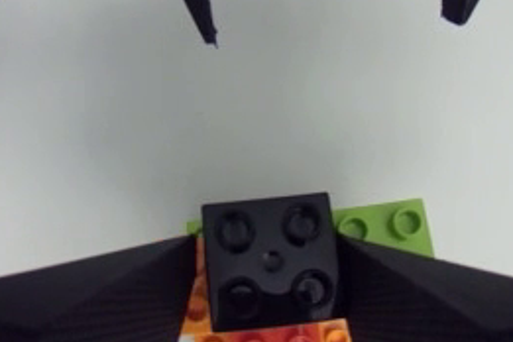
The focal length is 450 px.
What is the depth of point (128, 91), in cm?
23.0
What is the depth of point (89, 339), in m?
0.07
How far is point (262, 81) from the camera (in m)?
0.23
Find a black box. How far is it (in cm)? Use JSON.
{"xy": [274, 282], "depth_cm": 12.8}
